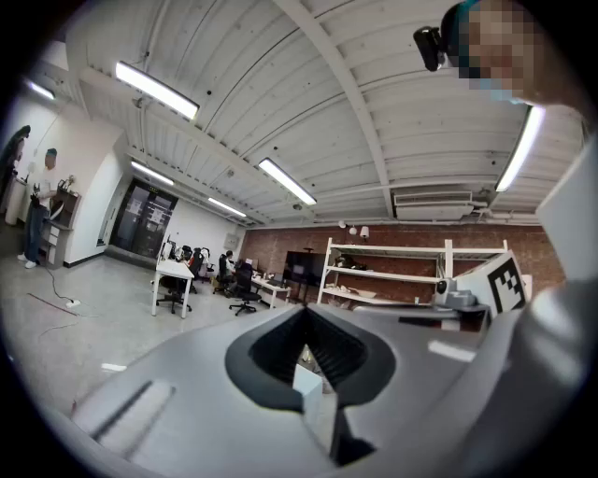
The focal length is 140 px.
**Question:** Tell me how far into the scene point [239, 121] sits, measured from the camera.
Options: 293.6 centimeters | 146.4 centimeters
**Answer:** 146.4 centimeters

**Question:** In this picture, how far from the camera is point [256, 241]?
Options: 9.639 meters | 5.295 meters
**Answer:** 5.295 meters

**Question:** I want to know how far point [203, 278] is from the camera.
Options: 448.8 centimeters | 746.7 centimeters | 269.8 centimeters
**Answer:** 448.8 centimeters

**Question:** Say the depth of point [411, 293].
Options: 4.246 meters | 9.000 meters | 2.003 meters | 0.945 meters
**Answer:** 2.003 meters

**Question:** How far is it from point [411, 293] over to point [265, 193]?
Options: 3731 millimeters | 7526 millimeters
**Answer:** 3731 millimeters

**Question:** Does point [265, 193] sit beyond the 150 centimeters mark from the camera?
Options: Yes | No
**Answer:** Yes

